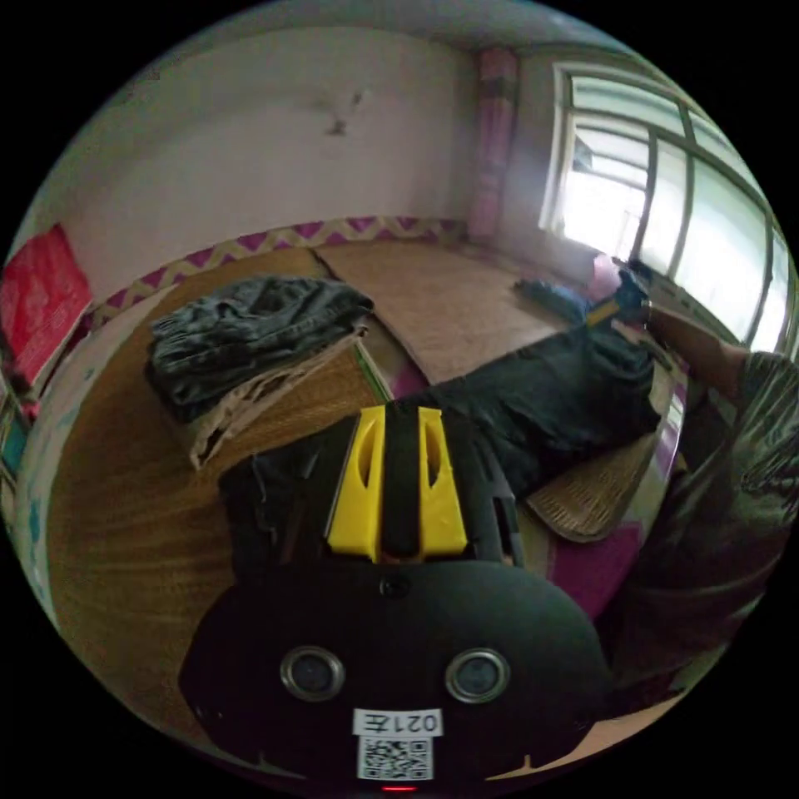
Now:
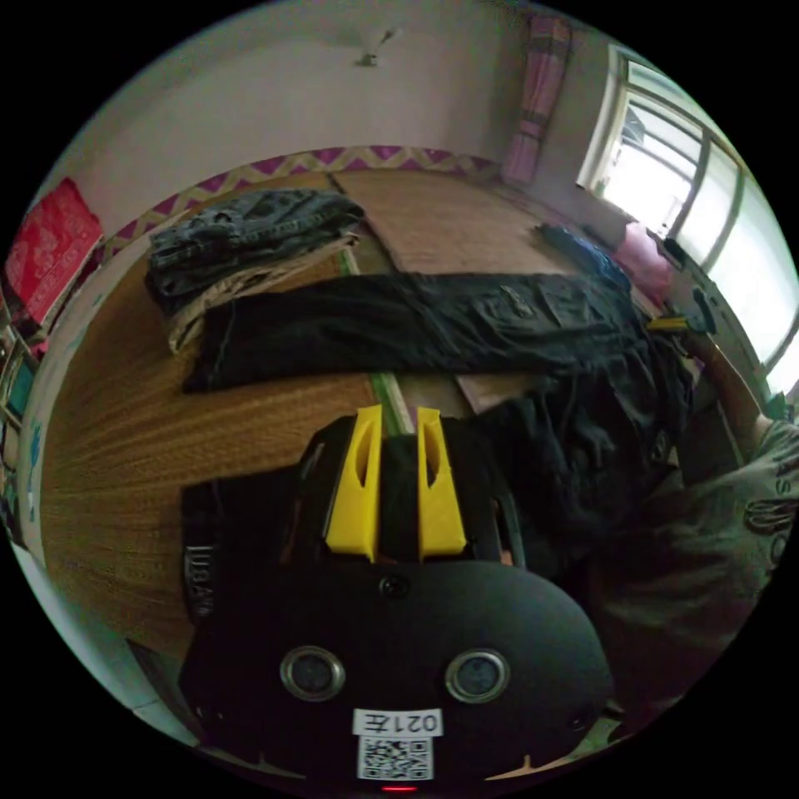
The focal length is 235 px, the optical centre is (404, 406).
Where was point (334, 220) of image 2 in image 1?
[346, 315]
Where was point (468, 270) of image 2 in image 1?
[474, 350]
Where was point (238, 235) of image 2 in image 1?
[256, 338]
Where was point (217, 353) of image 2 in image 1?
[253, 473]
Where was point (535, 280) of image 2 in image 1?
[532, 346]
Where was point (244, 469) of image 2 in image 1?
hidden
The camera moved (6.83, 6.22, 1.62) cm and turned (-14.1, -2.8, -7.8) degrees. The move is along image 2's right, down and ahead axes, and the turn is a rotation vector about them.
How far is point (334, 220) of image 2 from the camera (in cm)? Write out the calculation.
Same point in image 1: (346, 315)
Lens distortion: too large to triangulate
Estimated depth ≈ 32.2 cm
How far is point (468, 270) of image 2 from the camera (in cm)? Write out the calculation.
Same point in image 1: (474, 350)
Lens distortion: too large to triangulate
Estimated depth ≈ 42.0 cm
